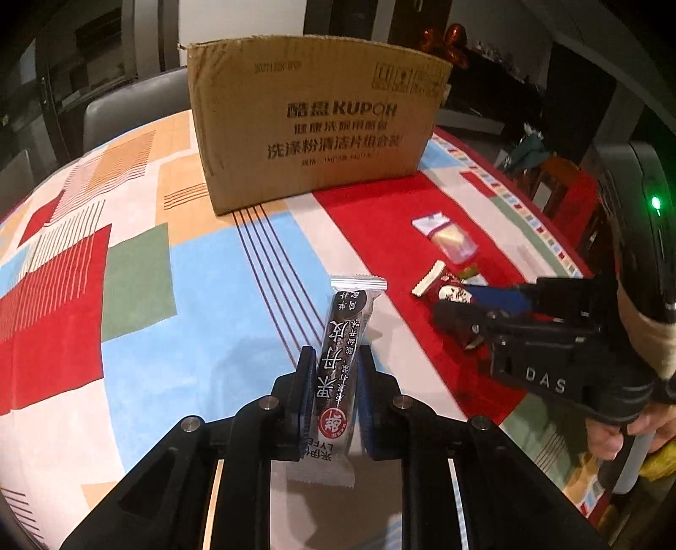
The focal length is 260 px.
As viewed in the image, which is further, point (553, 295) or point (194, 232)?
point (194, 232)

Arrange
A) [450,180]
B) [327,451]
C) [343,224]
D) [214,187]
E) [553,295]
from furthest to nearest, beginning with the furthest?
1. [450,180]
2. [343,224]
3. [214,187]
4. [553,295]
5. [327,451]

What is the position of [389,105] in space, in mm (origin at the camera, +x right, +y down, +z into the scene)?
(48, -161, 185)

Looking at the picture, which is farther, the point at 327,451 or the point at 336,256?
the point at 336,256

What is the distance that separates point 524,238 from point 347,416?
29.9cm

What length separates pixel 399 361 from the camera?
0.516ft

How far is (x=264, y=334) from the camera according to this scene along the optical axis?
158 mm

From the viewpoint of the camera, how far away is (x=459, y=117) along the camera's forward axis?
2087mm

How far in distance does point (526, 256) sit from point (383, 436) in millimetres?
278

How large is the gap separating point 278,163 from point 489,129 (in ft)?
11.471

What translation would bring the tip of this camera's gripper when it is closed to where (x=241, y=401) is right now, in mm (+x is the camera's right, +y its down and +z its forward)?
(-53, 30, 2)

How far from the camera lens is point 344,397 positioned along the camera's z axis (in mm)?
109

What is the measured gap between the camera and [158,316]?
15.2 centimetres

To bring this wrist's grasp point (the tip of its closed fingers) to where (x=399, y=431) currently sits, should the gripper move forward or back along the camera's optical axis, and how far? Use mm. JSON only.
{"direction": "back", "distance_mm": 61}

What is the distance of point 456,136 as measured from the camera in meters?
2.379

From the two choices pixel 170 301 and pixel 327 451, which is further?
pixel 170 301

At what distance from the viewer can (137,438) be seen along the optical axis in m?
0.104

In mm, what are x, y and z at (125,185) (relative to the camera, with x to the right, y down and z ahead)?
(-271, -132, 234)

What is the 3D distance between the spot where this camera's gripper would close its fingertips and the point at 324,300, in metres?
0.054

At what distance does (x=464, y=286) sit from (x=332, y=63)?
189mm

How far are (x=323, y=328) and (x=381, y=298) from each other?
48 mm

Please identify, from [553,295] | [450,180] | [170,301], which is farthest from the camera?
[450,180]

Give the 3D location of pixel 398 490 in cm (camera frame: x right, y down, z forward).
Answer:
(3.6, 11.5, 11.1)

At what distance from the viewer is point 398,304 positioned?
18.1 cm

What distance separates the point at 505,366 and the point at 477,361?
0.083m

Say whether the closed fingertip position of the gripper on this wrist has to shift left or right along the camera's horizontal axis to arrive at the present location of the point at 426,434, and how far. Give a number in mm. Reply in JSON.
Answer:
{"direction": "right", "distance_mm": 26}

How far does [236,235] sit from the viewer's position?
202 mm
